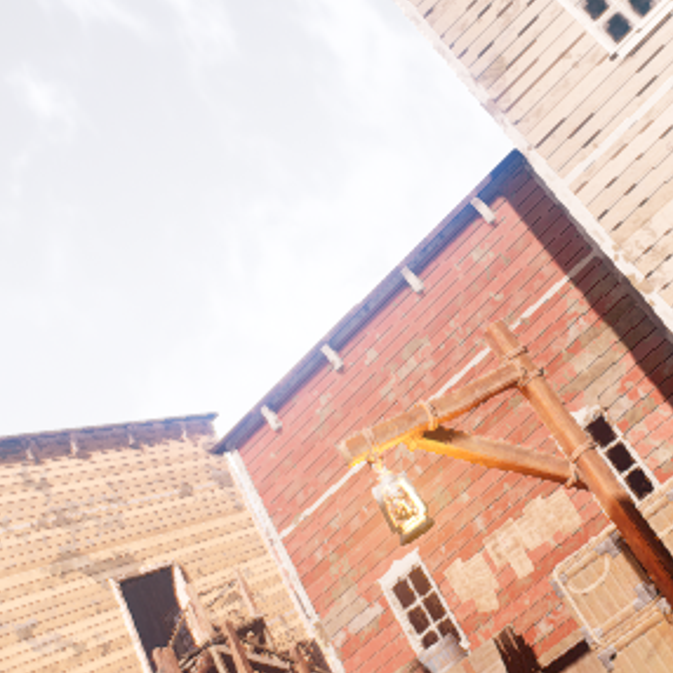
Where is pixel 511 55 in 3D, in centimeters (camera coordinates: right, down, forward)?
(219, -352, 879)

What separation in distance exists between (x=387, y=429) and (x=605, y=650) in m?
5.61

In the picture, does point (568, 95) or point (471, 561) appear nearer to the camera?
point (568, 95)

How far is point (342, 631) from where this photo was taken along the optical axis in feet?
45.8

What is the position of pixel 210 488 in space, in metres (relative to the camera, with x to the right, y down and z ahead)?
(-3.22, 3.98, 23.04)

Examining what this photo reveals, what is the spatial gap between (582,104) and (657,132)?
1001 millimetres

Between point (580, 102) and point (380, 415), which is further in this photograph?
point (380, 415)

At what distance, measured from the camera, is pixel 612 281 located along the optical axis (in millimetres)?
10895

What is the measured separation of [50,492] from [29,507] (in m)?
0.63

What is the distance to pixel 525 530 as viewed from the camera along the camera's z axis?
1181 cm

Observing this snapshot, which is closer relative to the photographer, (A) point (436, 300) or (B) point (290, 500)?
(A) point (436, 300)

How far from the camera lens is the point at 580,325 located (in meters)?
11.2

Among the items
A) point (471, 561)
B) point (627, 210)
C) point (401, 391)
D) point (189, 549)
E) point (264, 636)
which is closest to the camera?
point (627, 210)

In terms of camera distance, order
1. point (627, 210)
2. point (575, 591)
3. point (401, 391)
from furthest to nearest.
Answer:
point (401, 391) → point (575, 591) → point (627, 210)

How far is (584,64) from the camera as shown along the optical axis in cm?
820

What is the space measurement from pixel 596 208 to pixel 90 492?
1589 cm

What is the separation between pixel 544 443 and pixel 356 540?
3929mm

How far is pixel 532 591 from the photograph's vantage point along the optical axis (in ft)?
38.6

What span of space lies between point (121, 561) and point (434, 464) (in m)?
9.98

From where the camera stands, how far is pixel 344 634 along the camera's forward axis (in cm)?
1392

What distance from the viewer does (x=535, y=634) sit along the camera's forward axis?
11761 millimetres

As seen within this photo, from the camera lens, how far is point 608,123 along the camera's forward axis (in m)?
8.04

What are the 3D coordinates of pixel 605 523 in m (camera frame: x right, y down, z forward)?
(3.98, 2.67, 11.04)
